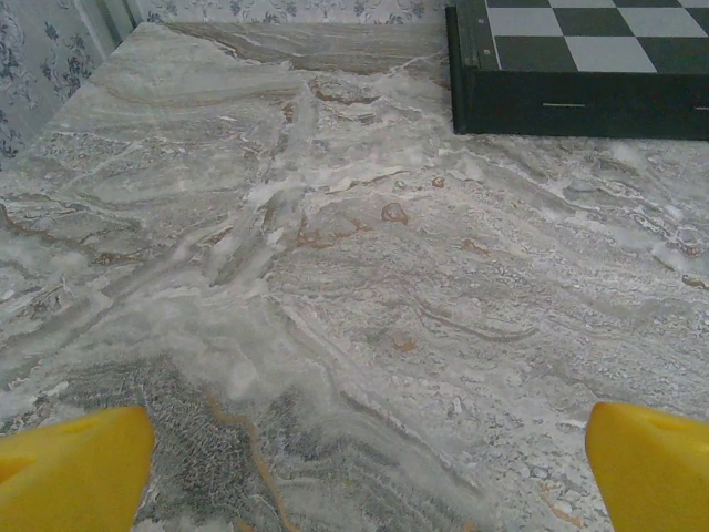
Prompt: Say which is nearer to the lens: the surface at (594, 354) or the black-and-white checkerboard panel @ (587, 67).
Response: the surface at (594, 354)

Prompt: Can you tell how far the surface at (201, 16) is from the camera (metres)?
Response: 0.398 metres

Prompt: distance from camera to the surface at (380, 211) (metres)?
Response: 0.225 metres

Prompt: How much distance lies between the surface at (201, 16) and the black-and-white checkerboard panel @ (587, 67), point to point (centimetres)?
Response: 34.0 centimetres

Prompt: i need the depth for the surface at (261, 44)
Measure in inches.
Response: 13.5 inches

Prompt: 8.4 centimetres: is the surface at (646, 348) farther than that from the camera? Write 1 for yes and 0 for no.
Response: 1

